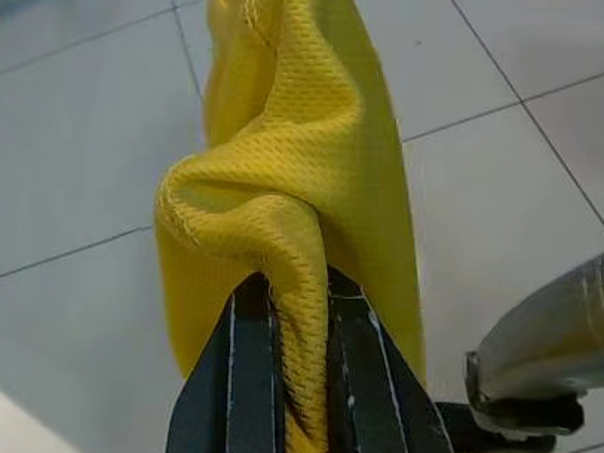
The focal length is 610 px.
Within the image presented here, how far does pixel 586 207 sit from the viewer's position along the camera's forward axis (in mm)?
1003

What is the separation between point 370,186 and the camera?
11.0 centimetres

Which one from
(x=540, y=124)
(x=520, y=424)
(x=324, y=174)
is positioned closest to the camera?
(x=324, y=174)

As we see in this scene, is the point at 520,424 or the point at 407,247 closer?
the point at 407,247

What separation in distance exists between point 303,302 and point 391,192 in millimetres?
44

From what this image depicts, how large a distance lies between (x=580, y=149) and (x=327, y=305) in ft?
3.55

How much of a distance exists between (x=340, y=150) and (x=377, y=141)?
0.040ft

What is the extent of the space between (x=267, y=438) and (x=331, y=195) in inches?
1.81

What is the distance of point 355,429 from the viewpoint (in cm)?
6.9

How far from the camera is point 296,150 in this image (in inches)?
3.97

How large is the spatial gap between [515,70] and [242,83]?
3.660ft

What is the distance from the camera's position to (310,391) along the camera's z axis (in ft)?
0.25

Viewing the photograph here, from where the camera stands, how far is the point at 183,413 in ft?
0.23

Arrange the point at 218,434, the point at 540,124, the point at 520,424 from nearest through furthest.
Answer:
1. the point at 218,434
2. the point at 520,424
3. the point at 540,124

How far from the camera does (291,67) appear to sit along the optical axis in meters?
0.11

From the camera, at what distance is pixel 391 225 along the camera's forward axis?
120mm

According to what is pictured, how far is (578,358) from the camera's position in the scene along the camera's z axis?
1.415 ft

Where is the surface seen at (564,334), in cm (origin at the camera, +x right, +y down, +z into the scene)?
(17.9, 7.4, 43.5)

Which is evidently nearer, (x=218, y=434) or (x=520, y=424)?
(x=218, y=434)

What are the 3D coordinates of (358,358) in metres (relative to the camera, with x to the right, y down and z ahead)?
(0.007, 0.016, 0.076)

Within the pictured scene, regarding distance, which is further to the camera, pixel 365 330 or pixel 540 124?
pixel 540 124

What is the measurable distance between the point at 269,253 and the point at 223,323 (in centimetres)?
1.4

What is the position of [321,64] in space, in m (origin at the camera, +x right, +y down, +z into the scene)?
(0.003, -0.029, 0.108)
